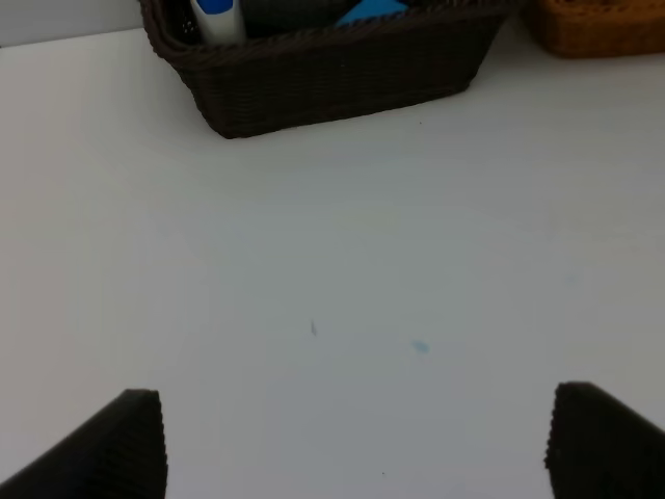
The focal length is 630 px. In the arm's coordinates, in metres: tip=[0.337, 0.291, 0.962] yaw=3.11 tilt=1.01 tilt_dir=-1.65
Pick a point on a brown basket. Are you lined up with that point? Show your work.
Brown basket: at (368, 67)
Spot straight below the gripper: below the image
Error right in the image ≈ 0.038 m
Error up in the image ≈ 0.349 m
Image right, in the arm's axes = (cos(yaw), sin(yaw)) = (cos(3.11), sin(3.11)) = (-1.000, 0.032)
Image up, in the arm's axes = (-sin(yaw), cos(yaw)) = (-0.032, -1.000)
Move = error right × image right + error up × image up = 0.038 × (-1.000, 0.032) + 0.349 × (-0.032, -1.000) = (-0.049, -0.348) m
Goal = tip + move = (0.337, 0.291) + (-0.049, -0.348) = (0.288, -0.057) m
Length of the move = √((-0.049)² + (-0.348)²) = 0.351 m
Lined up (within 0.02 m)? 0.351 ≥ 0.02, so no
